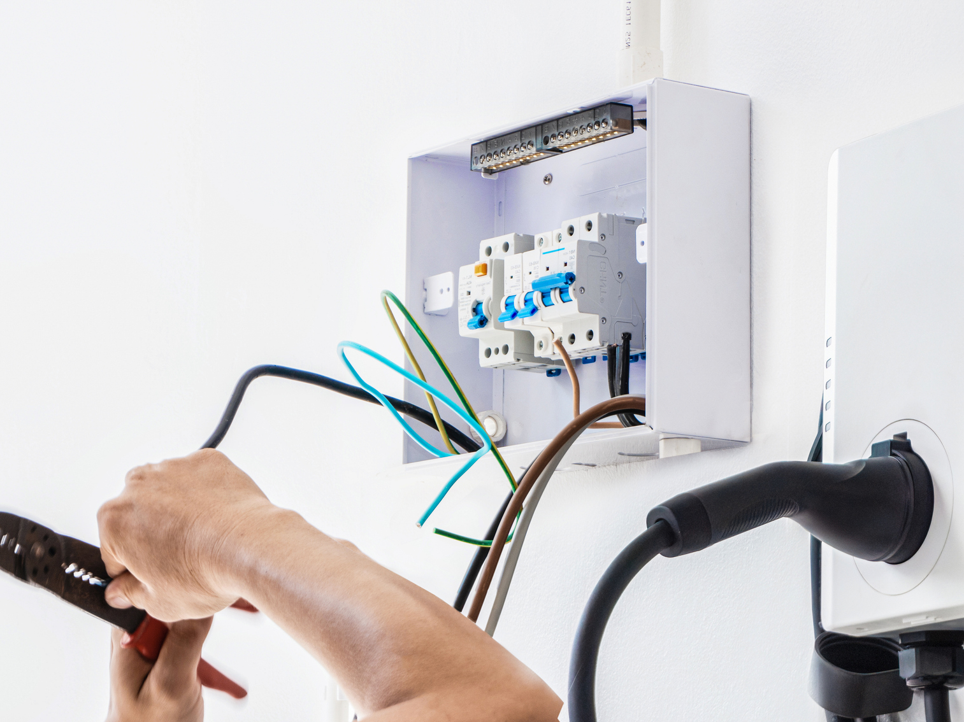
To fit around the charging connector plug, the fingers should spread 0.05 m.
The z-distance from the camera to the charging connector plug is 1.22 m.
